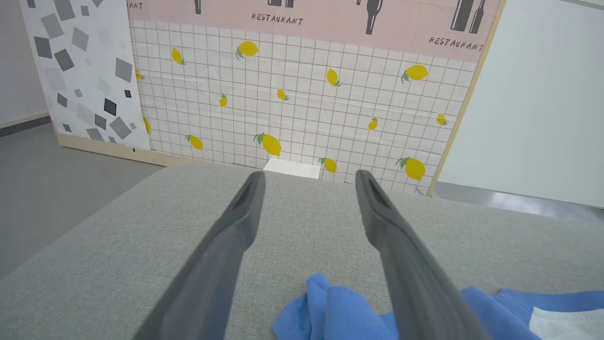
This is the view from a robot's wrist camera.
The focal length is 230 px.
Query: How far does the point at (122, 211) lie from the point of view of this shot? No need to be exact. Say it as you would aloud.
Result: Thirty-three centimetres.
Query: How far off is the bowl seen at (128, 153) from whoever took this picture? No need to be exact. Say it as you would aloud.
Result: Not in view.
